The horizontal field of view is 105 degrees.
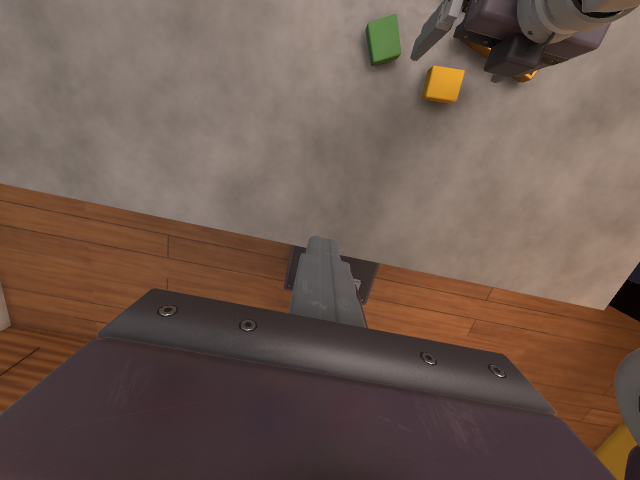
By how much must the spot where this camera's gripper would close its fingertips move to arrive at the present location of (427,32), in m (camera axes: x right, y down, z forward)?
(0.122, -0.245, 0.097)

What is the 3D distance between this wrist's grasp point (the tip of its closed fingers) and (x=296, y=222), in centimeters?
29.1

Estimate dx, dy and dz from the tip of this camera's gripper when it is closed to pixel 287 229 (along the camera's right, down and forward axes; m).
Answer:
(-0.063, -0.029, 0.289)

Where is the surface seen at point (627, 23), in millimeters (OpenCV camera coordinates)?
(454, -319, 366)

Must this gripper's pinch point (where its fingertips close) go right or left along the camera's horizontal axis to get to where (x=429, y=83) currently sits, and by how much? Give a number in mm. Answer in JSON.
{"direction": "right", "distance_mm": 164}

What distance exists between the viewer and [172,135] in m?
0.418

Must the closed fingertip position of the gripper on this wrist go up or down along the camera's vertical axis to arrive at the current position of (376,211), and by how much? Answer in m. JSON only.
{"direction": "up", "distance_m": 0.062}

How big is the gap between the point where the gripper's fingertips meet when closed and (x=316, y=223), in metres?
0.288

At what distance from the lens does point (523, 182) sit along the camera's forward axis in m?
0.444

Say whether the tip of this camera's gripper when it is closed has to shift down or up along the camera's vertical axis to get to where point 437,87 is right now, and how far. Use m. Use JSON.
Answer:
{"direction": "up", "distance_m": 0.240}

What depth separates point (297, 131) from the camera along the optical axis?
1.365 feet

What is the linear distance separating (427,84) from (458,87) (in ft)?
0.152

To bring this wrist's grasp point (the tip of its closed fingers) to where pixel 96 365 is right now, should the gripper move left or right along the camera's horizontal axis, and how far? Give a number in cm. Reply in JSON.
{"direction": "left", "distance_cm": 4.2}

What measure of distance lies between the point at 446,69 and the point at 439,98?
3.8 cm

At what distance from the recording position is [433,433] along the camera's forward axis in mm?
48

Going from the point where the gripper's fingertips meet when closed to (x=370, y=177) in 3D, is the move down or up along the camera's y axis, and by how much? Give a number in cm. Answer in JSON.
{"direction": "up", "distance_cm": 12.1}

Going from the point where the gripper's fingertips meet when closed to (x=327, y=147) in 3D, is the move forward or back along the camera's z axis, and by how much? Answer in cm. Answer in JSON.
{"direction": "forward", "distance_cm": 23.9}

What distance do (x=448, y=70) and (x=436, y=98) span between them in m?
0.038

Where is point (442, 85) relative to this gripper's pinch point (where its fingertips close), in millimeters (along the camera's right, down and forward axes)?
(184, -242, 188)

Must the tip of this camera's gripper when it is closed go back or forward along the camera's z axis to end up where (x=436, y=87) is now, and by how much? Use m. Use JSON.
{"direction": "forward", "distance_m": 0.189}
